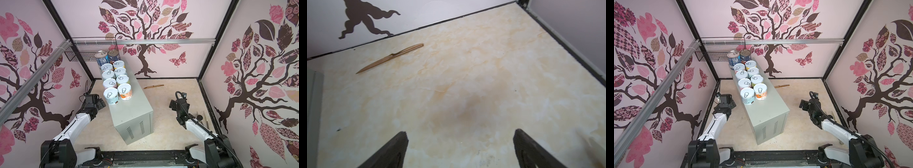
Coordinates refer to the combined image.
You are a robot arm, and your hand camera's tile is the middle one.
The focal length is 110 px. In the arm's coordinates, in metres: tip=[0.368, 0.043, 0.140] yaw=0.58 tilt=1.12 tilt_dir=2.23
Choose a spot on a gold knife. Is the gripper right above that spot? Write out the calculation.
Gold knife: at (389, 58)
Going straight down, the gripper lands at: (471, 148)
Offset right in the picture ~ -0.243 m
Offset up in the picture ~ 0.231 m
Picture right, in the arm's axes = (cos(yaw), sin(yaw)) = (cos(0.58), sin(0.58)) = (0.836, 0.548)
Picture up, in the arm's axes = (-sin(yaw), cos(yaw)) = (-0.548, 0.836)
Move = offset right * picture right + offset up * picture up = -0.243 * (0.836, 0.548) + 0.231 * (-0.548, 0.836) = (-0.330, 0.060) m
Goal = tip + move = (0.368, 0.043) + (-0.330, 0.060) = (0.038, 0.103) m
Distance to move = sqrt((-0.330)**2 + 0.060**2) = 0.335 m
Lined up (within 0.02 m)? 0.335 >= 0.02, so no
